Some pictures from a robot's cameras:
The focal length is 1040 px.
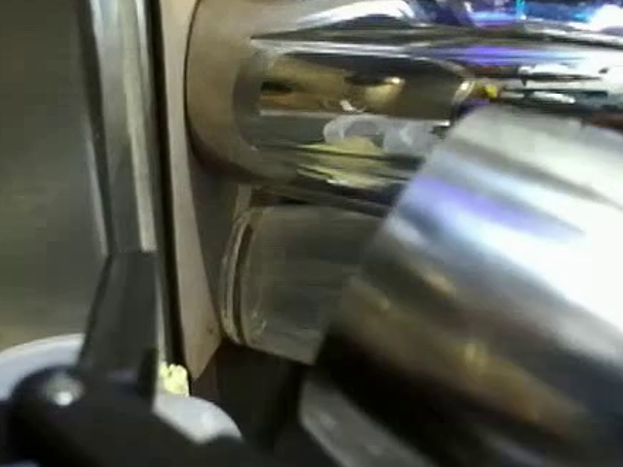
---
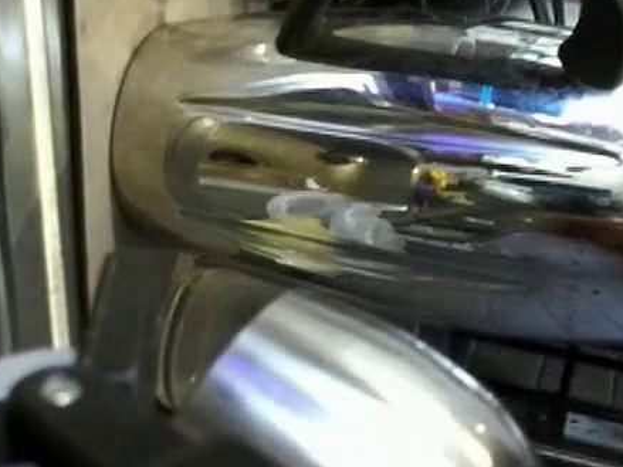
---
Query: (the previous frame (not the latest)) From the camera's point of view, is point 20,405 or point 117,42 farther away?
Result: point 117,42
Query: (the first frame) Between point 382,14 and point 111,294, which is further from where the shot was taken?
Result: point 382,14
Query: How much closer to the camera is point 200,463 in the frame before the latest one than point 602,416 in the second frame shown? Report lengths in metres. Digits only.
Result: 0.491
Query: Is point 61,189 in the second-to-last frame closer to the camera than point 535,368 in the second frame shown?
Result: yes
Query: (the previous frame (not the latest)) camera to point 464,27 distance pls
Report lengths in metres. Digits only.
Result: 0.381
